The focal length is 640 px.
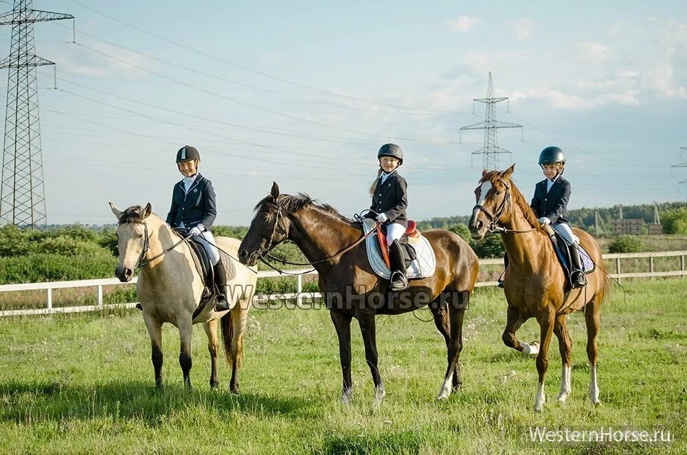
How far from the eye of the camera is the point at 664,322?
14273 mm

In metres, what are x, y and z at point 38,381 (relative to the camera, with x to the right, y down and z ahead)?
(-4.30, 2.16, 9.03)

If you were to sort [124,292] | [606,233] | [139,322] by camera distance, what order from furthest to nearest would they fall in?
[606,233] > [124,292] > [139,322]

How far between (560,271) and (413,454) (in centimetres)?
346

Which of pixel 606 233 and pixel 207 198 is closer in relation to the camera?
pixel 207 198

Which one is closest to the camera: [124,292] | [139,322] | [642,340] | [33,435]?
[33,435]

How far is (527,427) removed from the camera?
6289 millimetres

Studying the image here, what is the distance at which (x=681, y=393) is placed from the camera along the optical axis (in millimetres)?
7793

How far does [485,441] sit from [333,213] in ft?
11.5

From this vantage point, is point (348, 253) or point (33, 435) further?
point (348, 253)

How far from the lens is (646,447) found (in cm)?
556

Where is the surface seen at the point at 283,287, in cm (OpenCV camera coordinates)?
(-189, 189, 2017)

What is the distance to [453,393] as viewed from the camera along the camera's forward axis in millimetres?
8148

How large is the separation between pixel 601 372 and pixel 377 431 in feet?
16.3

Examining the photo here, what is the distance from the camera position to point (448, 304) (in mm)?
9102

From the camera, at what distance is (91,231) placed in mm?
30562

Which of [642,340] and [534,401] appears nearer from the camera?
[534,401]

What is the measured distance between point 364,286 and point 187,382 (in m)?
2.60

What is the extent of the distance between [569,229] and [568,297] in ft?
3.04

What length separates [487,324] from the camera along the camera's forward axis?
1484 cm

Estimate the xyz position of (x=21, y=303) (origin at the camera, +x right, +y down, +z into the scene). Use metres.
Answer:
(-8.31, 1.96, 16.58)

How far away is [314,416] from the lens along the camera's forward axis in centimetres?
691

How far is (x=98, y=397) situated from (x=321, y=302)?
1074 cm
